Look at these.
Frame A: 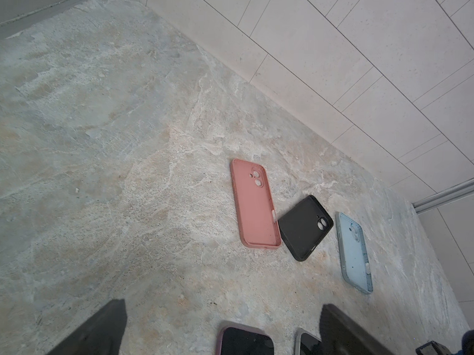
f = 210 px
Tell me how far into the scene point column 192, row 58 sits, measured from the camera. 48.5 cm
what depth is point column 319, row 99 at 62.9 cm
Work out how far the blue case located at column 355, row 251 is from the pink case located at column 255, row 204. 25.6 cm
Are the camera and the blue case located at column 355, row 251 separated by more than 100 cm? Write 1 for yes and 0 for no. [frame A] 0
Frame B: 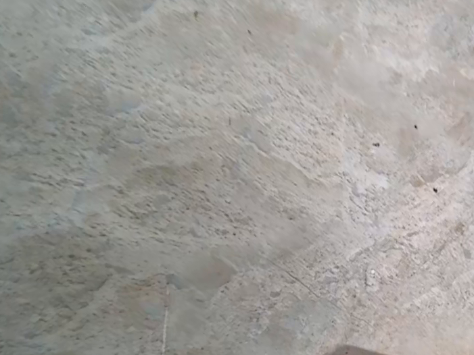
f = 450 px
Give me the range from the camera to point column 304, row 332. 17.8 cm
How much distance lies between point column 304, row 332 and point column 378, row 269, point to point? 4.4 cm
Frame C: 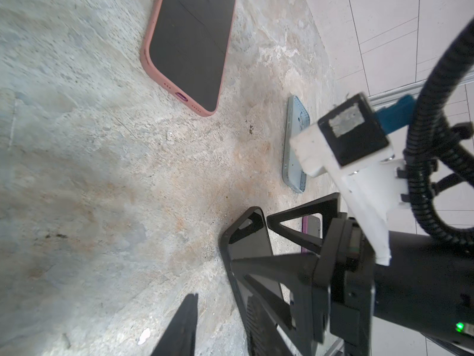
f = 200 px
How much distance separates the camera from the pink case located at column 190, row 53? 17.0 cm
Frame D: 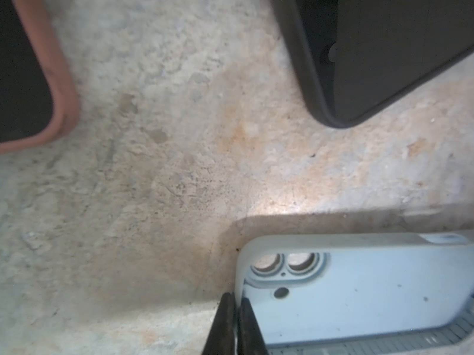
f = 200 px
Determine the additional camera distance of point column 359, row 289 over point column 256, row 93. 3.5 cm
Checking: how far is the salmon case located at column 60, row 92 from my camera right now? 5.6 cm
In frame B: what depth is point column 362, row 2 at 22.6 cm
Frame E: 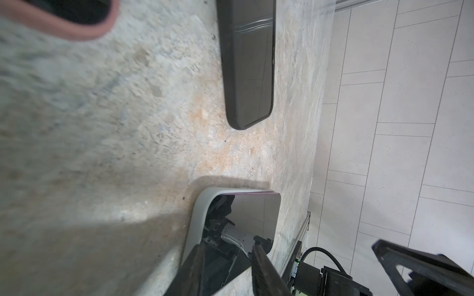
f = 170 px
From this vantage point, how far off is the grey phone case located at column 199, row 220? 10.1 cm
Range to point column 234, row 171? 14.5 cm
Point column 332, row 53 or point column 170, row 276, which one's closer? point column 170, row 276
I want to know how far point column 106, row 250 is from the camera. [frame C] 11.3 cm
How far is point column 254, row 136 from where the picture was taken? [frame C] 25.8 cm
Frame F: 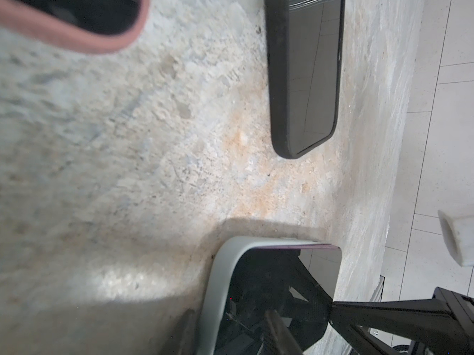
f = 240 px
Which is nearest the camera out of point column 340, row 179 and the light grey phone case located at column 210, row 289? the light grey phone case located at column 210, row 289
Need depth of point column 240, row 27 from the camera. 9.8 cm
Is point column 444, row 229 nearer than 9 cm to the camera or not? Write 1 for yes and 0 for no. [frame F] 0
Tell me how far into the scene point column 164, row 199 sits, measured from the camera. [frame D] 7.8 cm
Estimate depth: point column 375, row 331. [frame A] 36.7 cm
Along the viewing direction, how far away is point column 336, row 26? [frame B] 21.8 cm
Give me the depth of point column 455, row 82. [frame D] 8.8 cm
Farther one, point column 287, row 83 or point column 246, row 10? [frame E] point column 287, row 83
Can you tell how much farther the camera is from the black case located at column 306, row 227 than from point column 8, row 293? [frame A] 24.9 cm
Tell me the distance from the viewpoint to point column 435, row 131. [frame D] 9.3 cm
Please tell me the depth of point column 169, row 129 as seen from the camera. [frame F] 7.7 cm
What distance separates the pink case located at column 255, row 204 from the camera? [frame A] 35.5 cm
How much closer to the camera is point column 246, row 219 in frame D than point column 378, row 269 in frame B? 10.7 cm
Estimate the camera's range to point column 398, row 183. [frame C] 11.9 cm
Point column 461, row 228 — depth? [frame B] 21.5 cm
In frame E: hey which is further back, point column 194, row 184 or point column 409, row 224 point column 409, row 224
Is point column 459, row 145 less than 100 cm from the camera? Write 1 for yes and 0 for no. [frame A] 1
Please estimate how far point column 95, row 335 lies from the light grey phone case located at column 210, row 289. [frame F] 4.2 cm
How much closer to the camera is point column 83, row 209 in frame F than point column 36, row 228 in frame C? 2.9 cm
